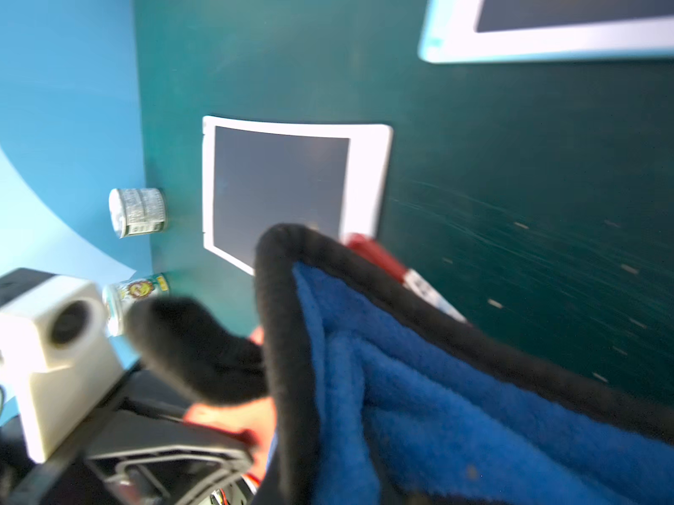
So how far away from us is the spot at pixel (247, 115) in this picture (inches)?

about 11 in

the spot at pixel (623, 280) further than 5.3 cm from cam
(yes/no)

yes

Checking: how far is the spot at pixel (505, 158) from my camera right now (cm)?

about 15 cm

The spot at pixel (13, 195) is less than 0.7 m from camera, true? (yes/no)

yes

